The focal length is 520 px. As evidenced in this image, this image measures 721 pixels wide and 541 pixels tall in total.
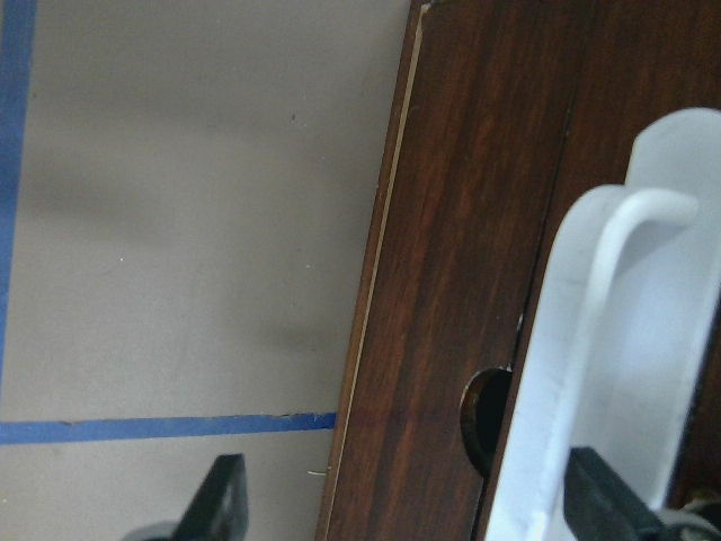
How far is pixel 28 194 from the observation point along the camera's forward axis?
20.1cm

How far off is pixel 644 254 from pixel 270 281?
6.78 inches

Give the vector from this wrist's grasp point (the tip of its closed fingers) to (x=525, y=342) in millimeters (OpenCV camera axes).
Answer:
(40, -36, 8)

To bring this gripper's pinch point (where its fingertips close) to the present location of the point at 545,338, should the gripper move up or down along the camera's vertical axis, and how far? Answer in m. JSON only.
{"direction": "up", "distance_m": 0.044}

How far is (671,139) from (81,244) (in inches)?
8.33

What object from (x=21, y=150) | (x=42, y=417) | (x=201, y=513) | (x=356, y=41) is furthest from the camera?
(x=356, y=41)

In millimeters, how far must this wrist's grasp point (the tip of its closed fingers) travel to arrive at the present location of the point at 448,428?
50

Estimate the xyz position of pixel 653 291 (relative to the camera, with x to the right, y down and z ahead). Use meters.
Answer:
(0.069, 0.006, 0.125)

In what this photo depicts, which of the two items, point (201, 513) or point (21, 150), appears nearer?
point (201, 513)

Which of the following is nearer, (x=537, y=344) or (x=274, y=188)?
(x=537, y=344)

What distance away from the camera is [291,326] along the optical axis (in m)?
0.265

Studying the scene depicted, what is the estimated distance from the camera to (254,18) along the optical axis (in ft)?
0.740

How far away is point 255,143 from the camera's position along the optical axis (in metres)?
0.237

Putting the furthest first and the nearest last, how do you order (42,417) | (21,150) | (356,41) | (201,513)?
1. (356,41)
2. (42,417)
3. (21,150)
4. (201,513)

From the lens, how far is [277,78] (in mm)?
235

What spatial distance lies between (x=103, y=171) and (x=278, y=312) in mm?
101

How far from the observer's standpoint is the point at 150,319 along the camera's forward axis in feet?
0.762

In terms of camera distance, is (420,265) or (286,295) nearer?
(420,265)

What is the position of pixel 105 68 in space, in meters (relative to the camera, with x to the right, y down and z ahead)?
(-0.103, -0.078, 0.204)

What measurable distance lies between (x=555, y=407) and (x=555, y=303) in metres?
0.023

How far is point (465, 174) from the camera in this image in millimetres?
210

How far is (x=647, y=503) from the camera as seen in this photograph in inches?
4.82

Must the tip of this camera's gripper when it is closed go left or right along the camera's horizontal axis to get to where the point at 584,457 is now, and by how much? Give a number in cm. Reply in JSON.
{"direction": "right", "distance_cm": 4.6}

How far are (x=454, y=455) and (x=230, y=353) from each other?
0.117 m

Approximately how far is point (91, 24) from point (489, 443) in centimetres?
21.7

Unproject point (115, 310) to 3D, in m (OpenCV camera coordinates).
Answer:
(-0.109, 0.019, 0.225)

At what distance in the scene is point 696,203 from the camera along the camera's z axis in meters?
0.120
